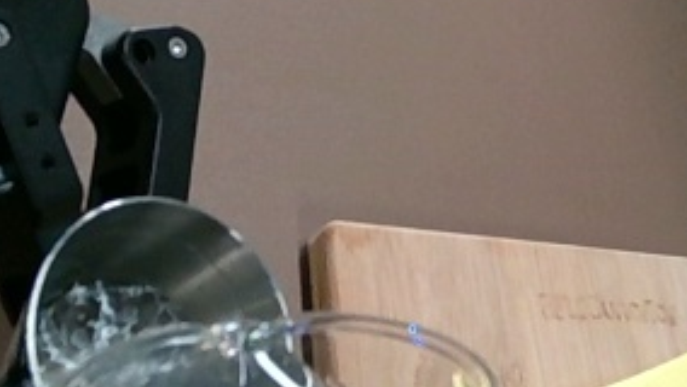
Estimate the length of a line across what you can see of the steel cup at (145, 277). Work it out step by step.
Actual span ≈ 3.9 cm
Endpoints: (25, 322), (243, 242)
Span in the image = √((243 - 25)² + (322 - 242)²) = 232 px
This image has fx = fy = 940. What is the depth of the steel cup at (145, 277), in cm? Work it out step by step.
Distance from the camera = focal length · actual span / span in the image = 940 · 3.9 / 232 = 15.8 cm
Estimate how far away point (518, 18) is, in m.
0.45
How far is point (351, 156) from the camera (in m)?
0.36
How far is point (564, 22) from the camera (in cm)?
46.2
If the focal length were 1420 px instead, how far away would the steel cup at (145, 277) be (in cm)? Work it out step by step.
Distance from the camera = focal length · actual span / span in the image = 1420 · 3.9 / 232 = 23.9 cm
